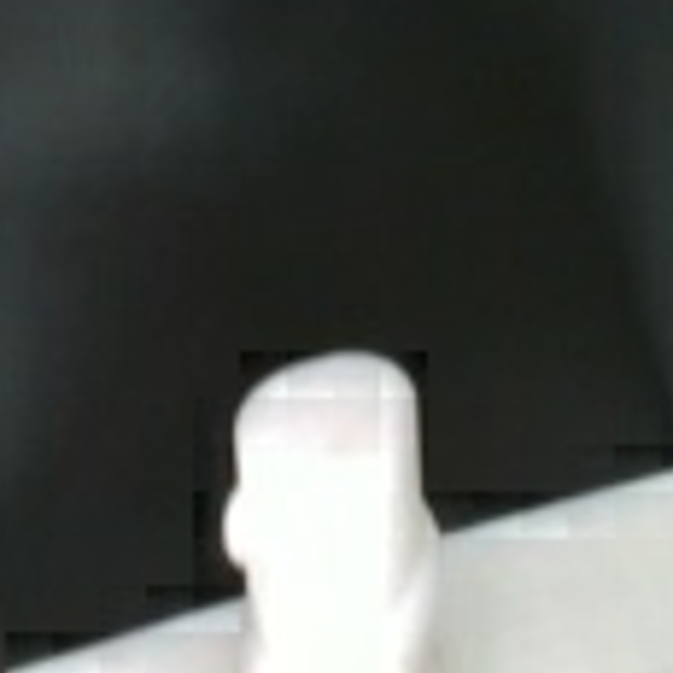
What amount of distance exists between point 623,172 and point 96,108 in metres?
0.077

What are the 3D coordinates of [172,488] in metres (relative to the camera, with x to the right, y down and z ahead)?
(-0.023, 0.012, 0.133)

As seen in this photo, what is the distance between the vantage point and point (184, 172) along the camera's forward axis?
126 millimetres

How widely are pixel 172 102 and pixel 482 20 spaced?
4.4 cm

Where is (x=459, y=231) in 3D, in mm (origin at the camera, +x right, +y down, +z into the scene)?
(18, -9, 135)

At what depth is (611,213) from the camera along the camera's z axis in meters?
0.139

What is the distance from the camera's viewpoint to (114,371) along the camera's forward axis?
129mm

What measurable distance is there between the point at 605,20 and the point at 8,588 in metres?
0.096

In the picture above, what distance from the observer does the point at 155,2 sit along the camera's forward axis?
0.400 ft

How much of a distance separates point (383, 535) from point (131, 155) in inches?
2.01

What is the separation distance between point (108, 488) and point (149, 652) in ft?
0.046

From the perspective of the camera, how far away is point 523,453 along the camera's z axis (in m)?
0.143

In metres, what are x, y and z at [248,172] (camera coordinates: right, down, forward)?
(-0.012, -0.013, 0.128)

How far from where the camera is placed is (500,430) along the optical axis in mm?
141

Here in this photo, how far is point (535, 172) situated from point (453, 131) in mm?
13

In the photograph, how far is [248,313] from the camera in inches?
5.17

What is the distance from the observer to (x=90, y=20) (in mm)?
121

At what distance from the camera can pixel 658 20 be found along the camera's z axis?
0.442 ft
